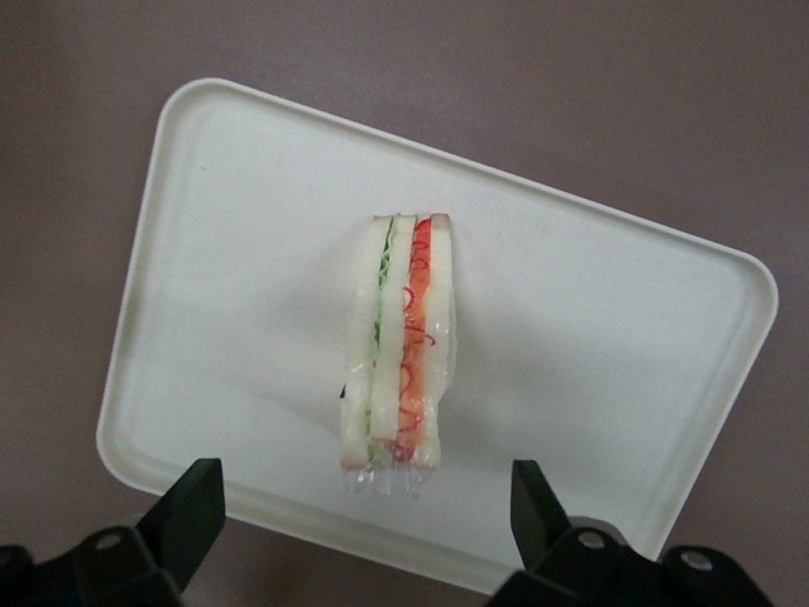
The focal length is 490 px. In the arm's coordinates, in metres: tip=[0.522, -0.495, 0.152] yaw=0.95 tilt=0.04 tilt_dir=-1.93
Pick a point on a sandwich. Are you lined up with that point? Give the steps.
Sandwich: pixel (402, 343)
Spot straight below the gripper: (384, 404)
Offset right in the image ~ 0.007 m
Offset up in the image ~ 0.023 m
Image right, in the arm's axes = (cos(yaw), sin(yaw)) = (cos(0.95), sin(0.95)) = (0.582, 0.813)
Image up, in the arm's axes = (-sin(yaw), cos(yaw)) = (-0.813, 0.582)
Move = offset right * image right + offset up * image up = 0.007 * (0.582, 0.813) + 0.023 * (-0.813, 0.582) = (-0.015, 0.019) m
Target = tip + move = (0.522, -0.495) + (-0.015, 0.019) = (0.507, -0.476) m
Length of the move = sqrt((-0.015)**2 + 0.019**2) = 0.024 m
Lined up (within 0.02 m)? 0.024 >= 0.02, so no
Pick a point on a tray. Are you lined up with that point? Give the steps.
Tray: pixel (594, 329)
Spot straight below the gripper: (384, 404)
Offset right in the image ~ 0.123 m
Offset up in the image ~ 0.014 m
Image right, in the arm's axes = (cos(yaw), sin(yaw)) = (cos(0.95), sin(0.95)) = (0.582, 0.813)
Image up, in the arm's axes = (-sin(yaw), cos(yaw)) = (-0.813, 0.582)
Move = offset right * image right + offset up * image up = 0.123 * (0.582, 0.813) + 0.014 * (-0.813, 0.582) = (0.060, 0.108) m
Target = tip + move = (0.522, -0.495) + (0.060, 0.108) = (0.582, -0.387) m
Length of the move = sqrt(0.060**2 + 0.108**2) = 0.124 m
Lined up (within 0.02 m)? 0.124 >= 0.02, so no
